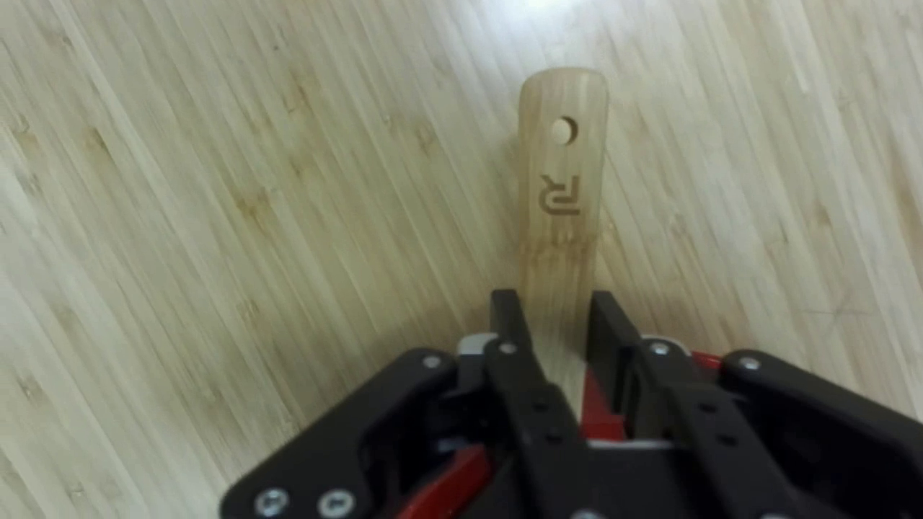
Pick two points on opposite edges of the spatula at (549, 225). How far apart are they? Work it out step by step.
True size: about 2.3 cm
Edge pixels: (519, 224), (601, 228)
Size in pixels = sqrt((601 - 519)^2 + (228 - 224)^2) = 82 px
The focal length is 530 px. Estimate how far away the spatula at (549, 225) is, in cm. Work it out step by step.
Depth = focal length * true size / size in pixels = 530 * 2.3 / 82 = 14.9 cm
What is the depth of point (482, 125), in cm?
19.8
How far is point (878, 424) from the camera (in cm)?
9.9
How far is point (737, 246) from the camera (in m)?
0.199
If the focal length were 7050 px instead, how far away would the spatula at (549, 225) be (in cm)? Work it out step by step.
Depth = focal length * true size / size in pixels = 7050 * 2.3 / 82 = 197.7 cm
